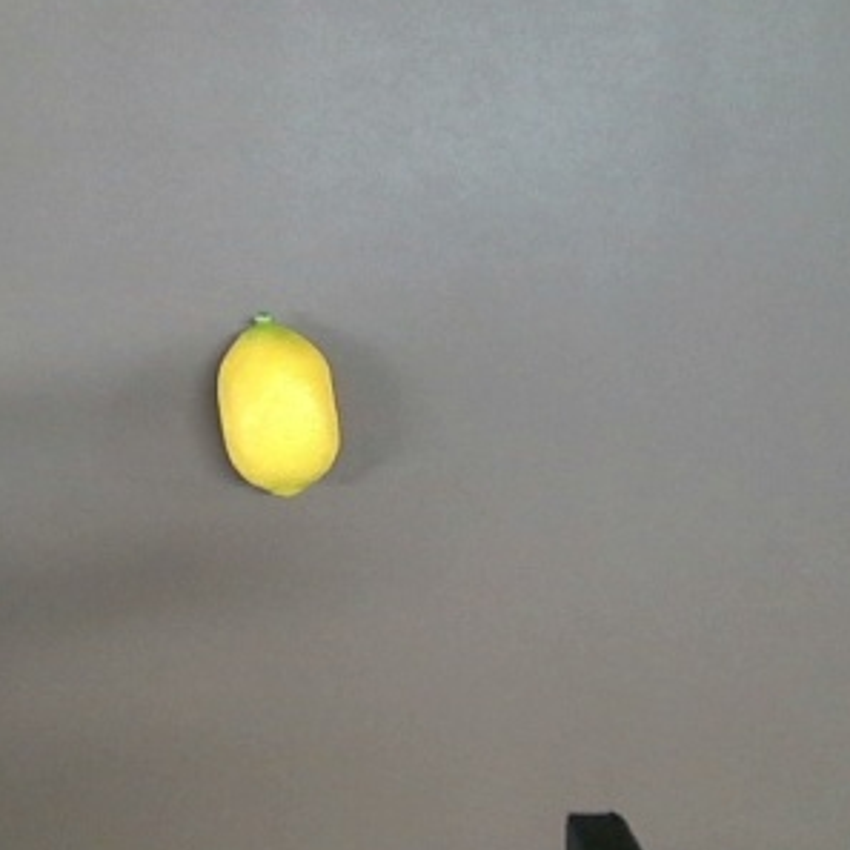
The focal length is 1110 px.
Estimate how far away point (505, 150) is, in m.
0.57
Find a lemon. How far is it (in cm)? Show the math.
Location: (281, 425)
Edge pixels: (264, 315), (290, 493)
Apparent size = √((290 − 264)² + (493 − 315)²) = 180 px
Physical size ≈ 9.2 cm
Distance = focal length × physical size ÷ apparent size = 1110 × 9.2 ÷ 180 = 56.7 cm
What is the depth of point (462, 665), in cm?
62.7
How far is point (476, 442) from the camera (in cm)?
60.3
